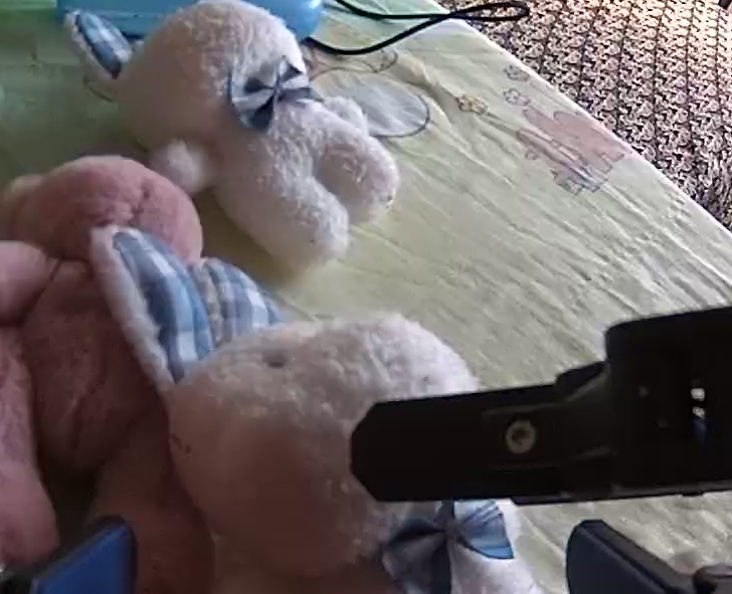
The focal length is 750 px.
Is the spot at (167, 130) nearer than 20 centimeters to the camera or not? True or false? False.
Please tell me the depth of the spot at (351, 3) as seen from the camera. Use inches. Somewhere near 18.1 inches.
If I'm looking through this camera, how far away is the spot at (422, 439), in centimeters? The depth is 11.1 centimeters.
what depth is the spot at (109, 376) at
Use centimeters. 18.5 centimeters.
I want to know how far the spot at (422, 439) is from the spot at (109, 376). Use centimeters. Around 10.6 centimeters.
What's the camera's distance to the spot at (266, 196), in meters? It's roughly 0.271 meters from the lens.
